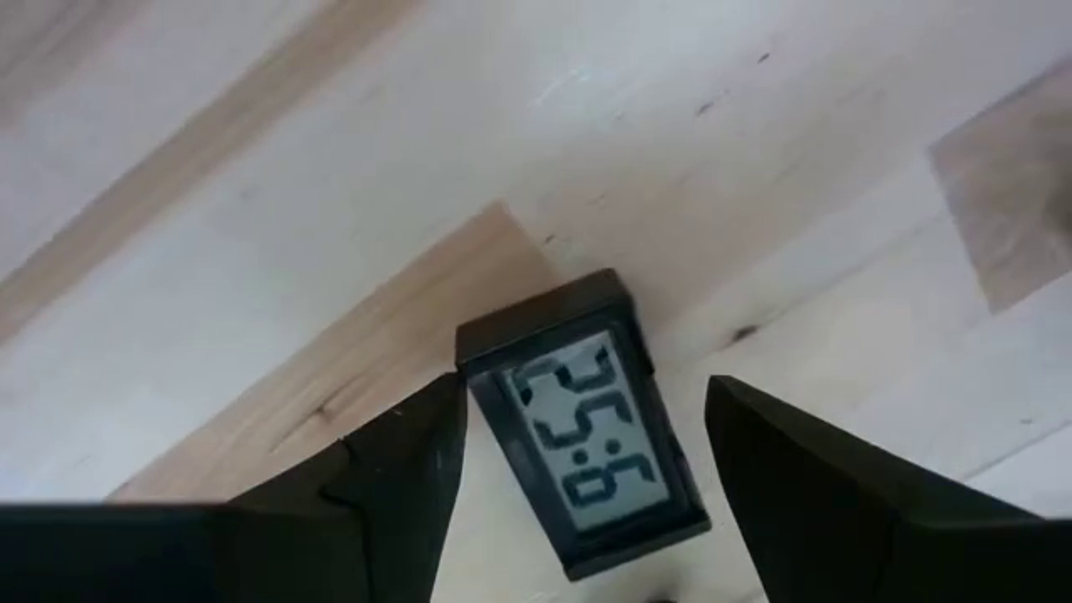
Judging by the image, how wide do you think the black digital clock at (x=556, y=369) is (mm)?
~31 millimeters
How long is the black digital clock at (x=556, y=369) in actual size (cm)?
~6.1 centimeters
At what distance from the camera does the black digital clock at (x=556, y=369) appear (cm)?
~10.0 centimeters
